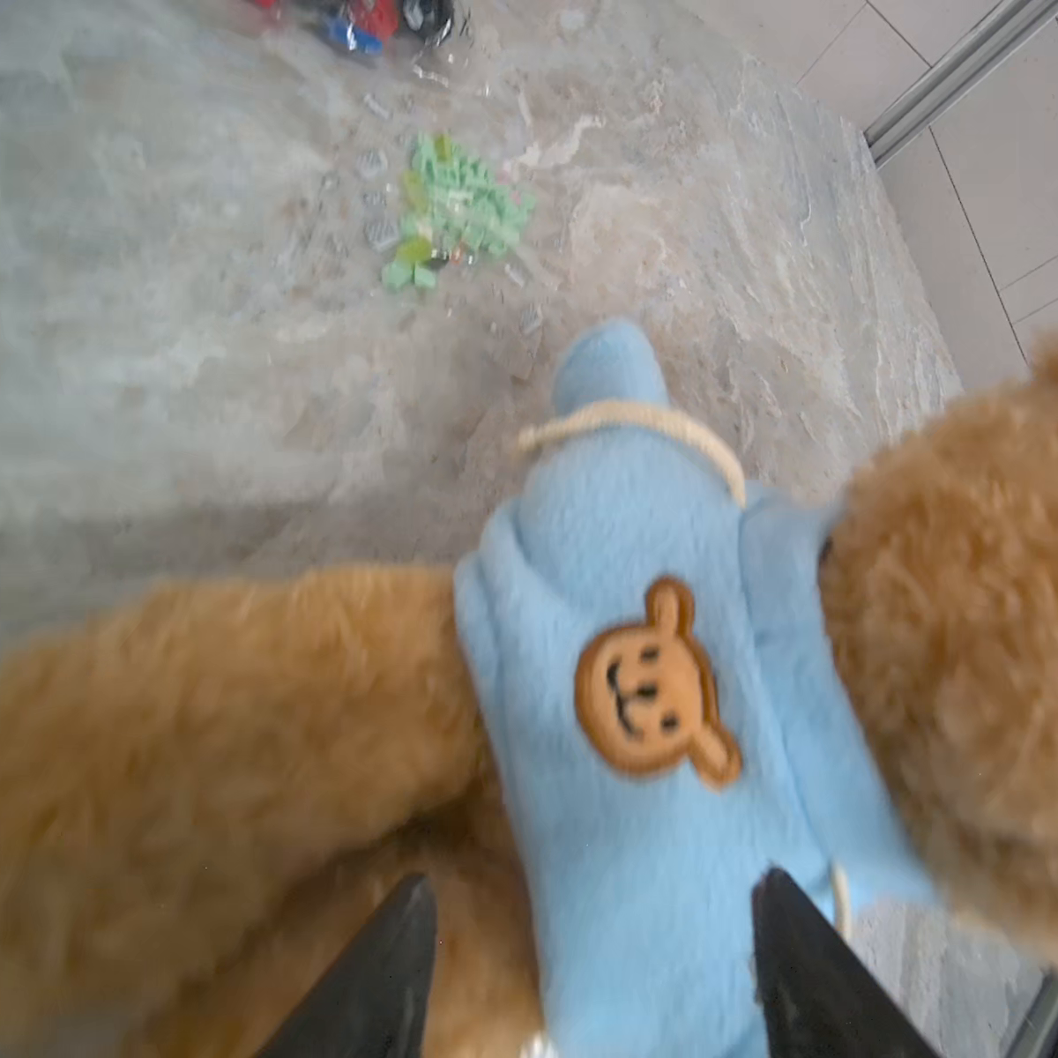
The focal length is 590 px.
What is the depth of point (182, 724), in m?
0.109
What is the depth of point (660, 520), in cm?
13.6
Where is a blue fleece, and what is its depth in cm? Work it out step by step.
Pixel: (648, 853)
Edges: (503, 782), (849, 705)
Size in the image = sqrt((849 - 503)**2 + (782 - 705)**2) = 354 px
True size ~ 7.2 cm
Distance = focal length * true size / size in the image = 590 * 7.2 / 354 = 12.0 cm
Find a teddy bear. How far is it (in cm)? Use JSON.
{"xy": [988, 689], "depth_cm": 10.5}
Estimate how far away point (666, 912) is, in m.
0.117
